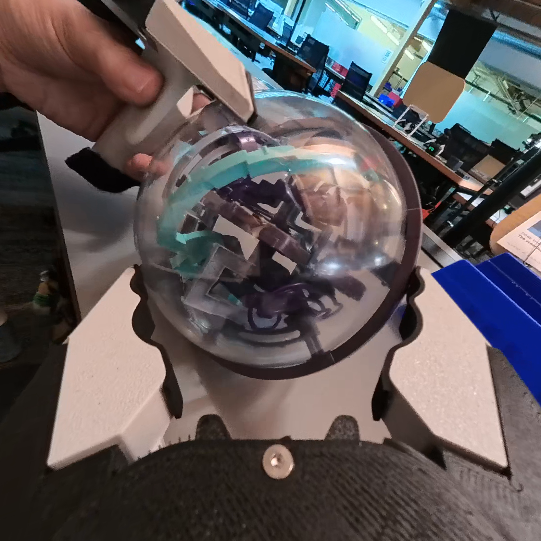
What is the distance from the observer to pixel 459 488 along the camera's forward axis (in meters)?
0.047

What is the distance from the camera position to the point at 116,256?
0.678 feet

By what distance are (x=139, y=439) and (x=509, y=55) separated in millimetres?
7849

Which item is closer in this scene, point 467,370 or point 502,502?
point 502,502

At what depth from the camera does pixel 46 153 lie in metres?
0.251

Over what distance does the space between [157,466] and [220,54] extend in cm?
13.3

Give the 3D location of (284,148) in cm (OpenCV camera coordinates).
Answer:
(0.5, -4.7, 10.4)

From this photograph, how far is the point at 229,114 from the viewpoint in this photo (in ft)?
0.363

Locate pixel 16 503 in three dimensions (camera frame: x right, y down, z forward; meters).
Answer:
(-0.046, 0.042, 0.047)

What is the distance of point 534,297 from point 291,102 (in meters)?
0.460

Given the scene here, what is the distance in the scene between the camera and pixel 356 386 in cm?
22.1

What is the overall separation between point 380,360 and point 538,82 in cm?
745.9

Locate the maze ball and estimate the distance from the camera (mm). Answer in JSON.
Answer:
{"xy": [346, 264], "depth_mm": 105}

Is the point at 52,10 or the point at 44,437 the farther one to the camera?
the point at 52,10

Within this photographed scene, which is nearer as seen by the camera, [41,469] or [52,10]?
[41,469]

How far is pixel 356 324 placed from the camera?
0.367 feet

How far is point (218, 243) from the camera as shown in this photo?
0.350ft

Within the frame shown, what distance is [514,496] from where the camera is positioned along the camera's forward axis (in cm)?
4.6
